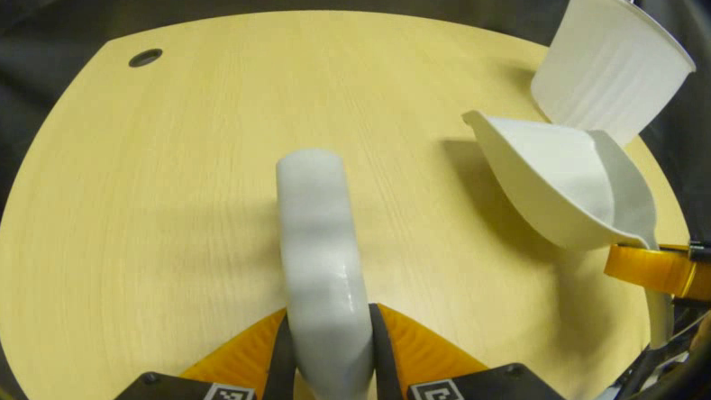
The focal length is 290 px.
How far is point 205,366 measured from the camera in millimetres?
80

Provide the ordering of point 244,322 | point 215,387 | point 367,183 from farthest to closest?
point 367,183 > point 244,322 > point 215,387

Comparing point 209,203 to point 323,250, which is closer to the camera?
point 323,250

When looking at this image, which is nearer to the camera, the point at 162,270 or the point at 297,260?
the point at 297,260

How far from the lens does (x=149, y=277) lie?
174 millimetres

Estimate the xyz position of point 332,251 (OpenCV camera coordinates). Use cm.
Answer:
(-1.0, 2.6, 12.4)

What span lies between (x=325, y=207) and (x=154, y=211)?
17.2 centimetres

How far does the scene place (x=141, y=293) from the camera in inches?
6.53

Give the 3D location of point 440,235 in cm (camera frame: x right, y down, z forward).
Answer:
(7.1, 3.4, 23.1)

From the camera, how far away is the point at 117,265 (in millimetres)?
169

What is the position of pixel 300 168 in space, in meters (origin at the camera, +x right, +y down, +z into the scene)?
(-0.028, -0.018, 0.141)

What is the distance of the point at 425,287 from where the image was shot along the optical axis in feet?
0.679

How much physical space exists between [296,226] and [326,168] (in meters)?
0.037

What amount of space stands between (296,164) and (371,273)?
11.4cm

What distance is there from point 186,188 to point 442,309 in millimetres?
240

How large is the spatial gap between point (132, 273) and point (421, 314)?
0.754 ft

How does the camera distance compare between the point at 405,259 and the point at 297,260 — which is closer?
the point at 297,260

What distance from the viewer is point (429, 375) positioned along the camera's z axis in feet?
0.269

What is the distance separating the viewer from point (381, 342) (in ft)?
0.357

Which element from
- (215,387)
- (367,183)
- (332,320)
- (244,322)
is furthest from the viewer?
(367,183)

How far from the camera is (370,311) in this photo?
135 millimetres

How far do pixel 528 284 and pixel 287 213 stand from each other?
0.745 ft

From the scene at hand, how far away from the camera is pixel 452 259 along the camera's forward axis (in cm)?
22.2
